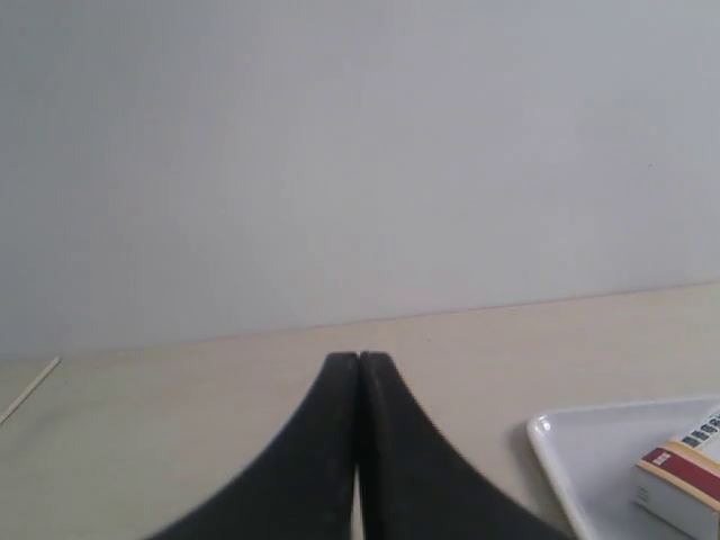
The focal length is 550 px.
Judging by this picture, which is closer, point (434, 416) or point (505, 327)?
point (434, 416)

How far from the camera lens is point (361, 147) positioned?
24.35 inches

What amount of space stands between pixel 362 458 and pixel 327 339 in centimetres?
57.3

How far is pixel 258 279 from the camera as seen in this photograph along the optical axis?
2.202 feet

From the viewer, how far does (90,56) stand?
0.566 m

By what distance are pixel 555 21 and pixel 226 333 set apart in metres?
0.518

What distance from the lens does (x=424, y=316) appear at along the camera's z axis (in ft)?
2.298

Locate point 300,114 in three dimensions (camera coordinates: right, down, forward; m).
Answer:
(-0.062, -0.142, 0.601)

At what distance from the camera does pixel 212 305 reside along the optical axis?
0.681 metres

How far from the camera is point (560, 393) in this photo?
1.707 ft

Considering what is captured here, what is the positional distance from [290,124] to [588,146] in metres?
0.339

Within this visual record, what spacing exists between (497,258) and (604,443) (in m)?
0.275

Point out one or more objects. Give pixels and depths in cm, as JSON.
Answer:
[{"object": "box", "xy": [685, 485], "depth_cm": 35.3}]

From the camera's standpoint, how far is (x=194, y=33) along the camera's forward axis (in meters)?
0.563

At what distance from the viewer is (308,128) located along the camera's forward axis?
1.990 ft

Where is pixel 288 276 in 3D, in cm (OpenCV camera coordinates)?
(-8.4, 3.8, 67.2)

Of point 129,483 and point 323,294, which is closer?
point 129,483
